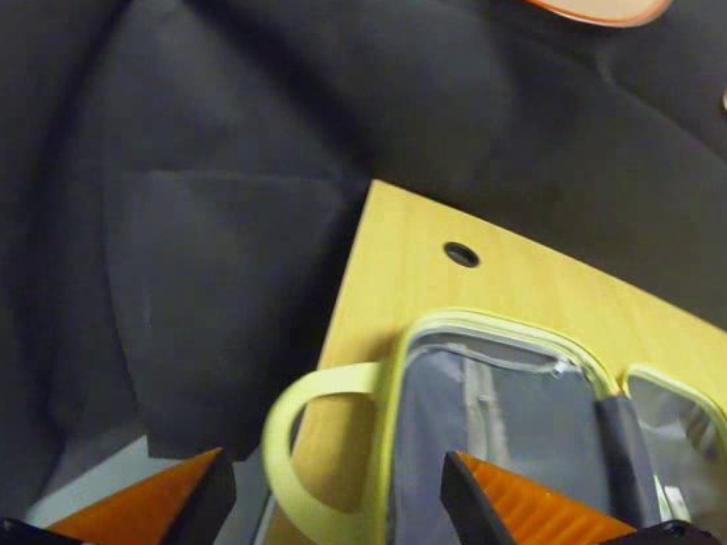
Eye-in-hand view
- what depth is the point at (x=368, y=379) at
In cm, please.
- 30.8 centimeters
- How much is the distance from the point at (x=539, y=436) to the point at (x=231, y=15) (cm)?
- 64.6 centimeters
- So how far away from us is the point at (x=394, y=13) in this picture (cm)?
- 45.2 centimeters
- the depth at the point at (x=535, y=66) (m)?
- 0.478 meters
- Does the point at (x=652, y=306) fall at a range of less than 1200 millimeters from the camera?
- Yes
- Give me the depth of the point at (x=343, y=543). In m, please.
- 0.201 meters
